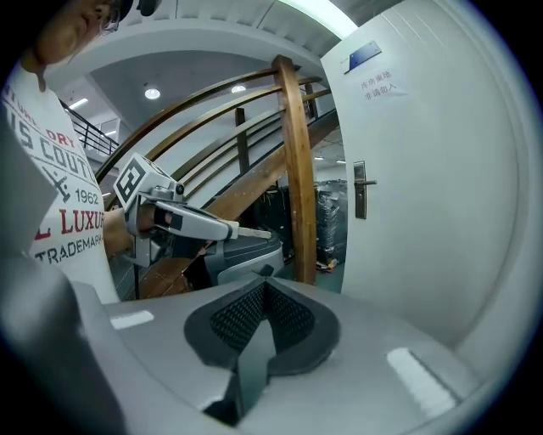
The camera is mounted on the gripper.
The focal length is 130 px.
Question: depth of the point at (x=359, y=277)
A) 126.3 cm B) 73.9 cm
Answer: B) 73.9 cm

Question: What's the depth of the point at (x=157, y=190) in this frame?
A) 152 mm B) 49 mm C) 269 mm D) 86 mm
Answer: A) 152 mm

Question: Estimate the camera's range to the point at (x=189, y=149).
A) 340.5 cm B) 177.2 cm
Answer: B) 177.2 cm

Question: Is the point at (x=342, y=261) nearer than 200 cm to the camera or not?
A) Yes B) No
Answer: A) Yes

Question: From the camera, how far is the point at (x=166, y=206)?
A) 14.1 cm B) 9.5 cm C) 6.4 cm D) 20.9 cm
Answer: A) 14.1 cm

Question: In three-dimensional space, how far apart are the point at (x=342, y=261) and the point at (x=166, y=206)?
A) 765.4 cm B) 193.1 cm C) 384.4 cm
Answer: B) 193.1 cm

